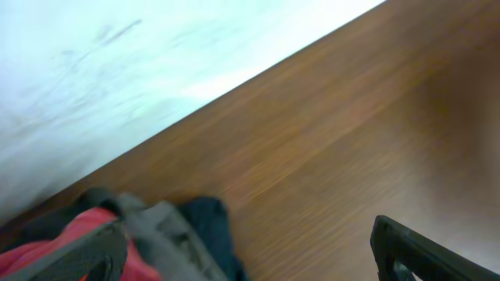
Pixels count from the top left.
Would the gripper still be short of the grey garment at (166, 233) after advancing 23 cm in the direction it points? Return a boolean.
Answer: False
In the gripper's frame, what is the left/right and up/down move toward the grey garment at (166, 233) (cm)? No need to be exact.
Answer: Left 8 cm; down 11 cm
